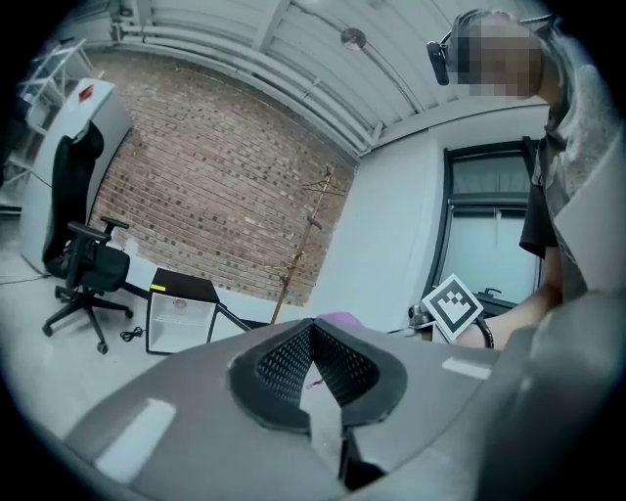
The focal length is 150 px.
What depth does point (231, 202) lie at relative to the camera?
1.26 m

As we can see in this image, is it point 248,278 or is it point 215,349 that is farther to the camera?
point 248,278

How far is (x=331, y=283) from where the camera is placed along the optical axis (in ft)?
5.35

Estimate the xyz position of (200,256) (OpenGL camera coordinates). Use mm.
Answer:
(-1046, -70, -1176)

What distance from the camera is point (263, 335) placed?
0.262 ft

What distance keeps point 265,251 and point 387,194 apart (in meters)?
1.41

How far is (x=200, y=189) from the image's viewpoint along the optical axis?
1.10 m

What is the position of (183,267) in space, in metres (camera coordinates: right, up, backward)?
(-1.197, -0.169, -1.105)

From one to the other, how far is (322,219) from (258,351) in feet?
5.79

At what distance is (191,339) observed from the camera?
732 mm

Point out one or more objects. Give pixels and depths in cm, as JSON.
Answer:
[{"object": "fridge", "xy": [182, 316], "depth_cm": 77.6}]

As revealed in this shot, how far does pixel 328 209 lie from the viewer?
1.79 meters

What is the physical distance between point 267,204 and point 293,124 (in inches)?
40.76

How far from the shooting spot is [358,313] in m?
1.23

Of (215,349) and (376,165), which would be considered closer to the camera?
(215,349)

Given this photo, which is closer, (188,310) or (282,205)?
(188,310)

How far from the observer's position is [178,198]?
1.01m

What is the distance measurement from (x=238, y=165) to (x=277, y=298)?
4.794 feet
